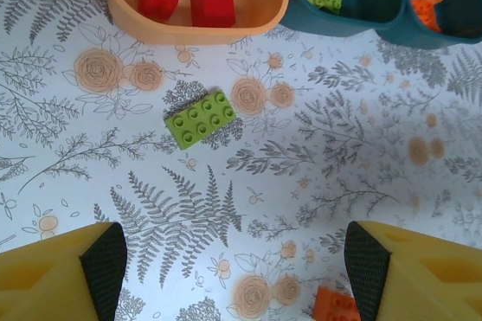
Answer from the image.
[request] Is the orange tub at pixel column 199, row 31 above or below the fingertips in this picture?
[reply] Above
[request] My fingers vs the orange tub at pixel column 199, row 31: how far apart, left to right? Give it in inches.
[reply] 1.0 inches to the left
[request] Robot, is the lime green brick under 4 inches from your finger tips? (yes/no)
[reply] No
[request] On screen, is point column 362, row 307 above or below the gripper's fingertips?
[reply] Below
